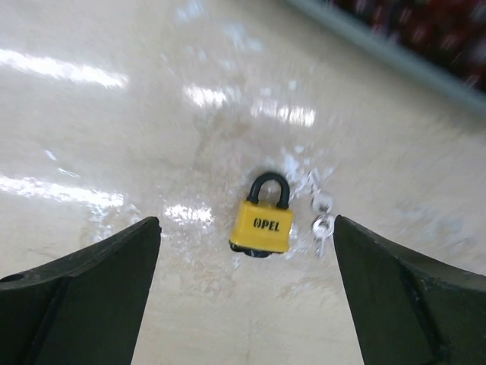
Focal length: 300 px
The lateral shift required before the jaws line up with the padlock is 0.4 inches to the right.
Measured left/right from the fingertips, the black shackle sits 0.6 inches to the right.
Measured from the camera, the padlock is 9.4 inches away.
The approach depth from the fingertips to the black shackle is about 3.2 inches.
